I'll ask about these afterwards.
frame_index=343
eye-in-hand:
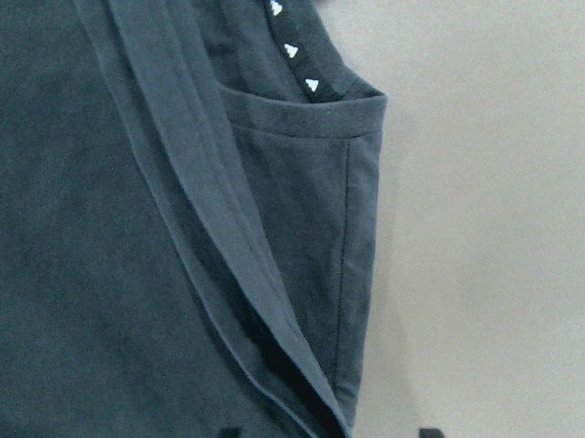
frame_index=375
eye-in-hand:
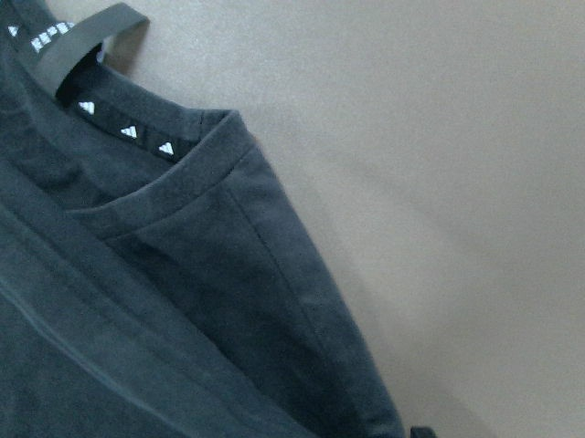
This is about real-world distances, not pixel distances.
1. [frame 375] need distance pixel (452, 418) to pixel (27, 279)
0.167 m
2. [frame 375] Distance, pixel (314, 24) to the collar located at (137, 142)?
0.090 m
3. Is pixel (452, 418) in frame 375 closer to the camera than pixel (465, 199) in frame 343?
Yes
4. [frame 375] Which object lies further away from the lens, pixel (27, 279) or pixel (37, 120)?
Pixel (37, 120)
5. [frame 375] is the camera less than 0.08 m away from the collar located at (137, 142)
No
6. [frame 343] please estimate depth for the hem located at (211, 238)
0.184 m
